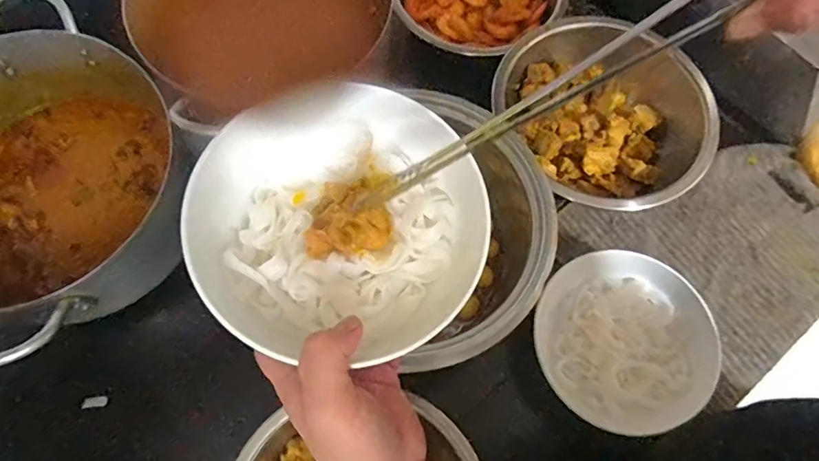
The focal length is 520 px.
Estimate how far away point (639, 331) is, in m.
0.487
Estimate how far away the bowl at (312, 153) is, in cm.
32.2
